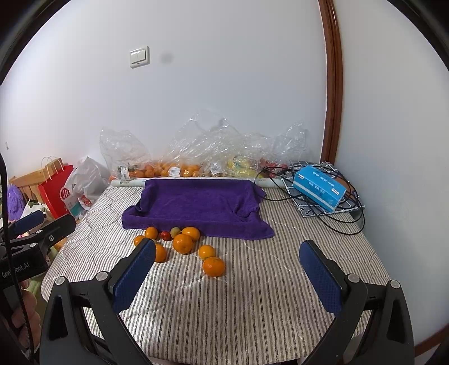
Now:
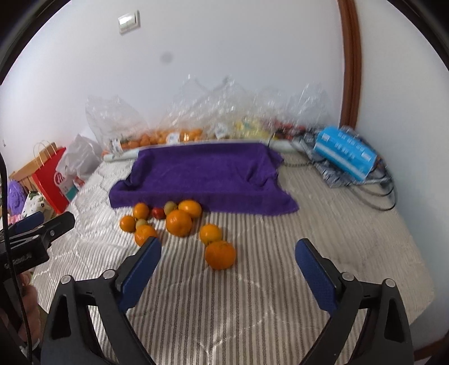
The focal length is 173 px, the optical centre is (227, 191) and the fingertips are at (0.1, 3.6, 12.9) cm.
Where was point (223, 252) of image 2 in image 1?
[215, 264]
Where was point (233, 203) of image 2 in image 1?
[223, 230]
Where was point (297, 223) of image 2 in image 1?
[272, 245]
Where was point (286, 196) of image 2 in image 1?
[265, 225]
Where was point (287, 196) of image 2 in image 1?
[266, 225]
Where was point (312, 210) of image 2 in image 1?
[286, 236]
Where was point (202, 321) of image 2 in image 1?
[200, 315]
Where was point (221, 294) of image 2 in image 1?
[214, 295]
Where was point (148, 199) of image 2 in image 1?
[156, 224]
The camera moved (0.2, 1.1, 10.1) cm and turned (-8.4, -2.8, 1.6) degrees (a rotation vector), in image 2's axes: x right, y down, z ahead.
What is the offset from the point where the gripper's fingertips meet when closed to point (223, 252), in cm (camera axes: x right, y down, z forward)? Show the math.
In image 1: (215, 264)
Lens distortion: too large to triangulate
Depth by eye ≈ 22.0 cm
Right of the camera ≈ -0.6 cm
Down from the camera ≈ 8.1 cm
Offset = (right, down, depth) - fingertips = (-0.6, 8.1, 22.0) - (0.1, 3.6, 12.9) = (-0.7, 4.5, 9.1) cm
Is that point where the fingertips would close? no
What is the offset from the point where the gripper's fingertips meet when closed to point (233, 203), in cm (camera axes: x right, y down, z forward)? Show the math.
In image 1: (223, 230)
Lens distortion: small
With the camera's turn undone = (223, 230) rotated by (8.4, 2.8, -1.6) degrees = (232, 204)
Shift in x = 232 - 233 = -1 px, too small to triangulate
Depth by eye ≈ 30.2 cm
Right of the camera ≈ 0.9 cm
Down from the camera ≈ 2.2 cm
Offset = (right, down, depth) - fingertips = (0.9, 2.2, 30.2) - (0.1, 3.6, 12.9) = (0.8, -1.4, 17.3) cm
Is that point where the fingertips would close? no
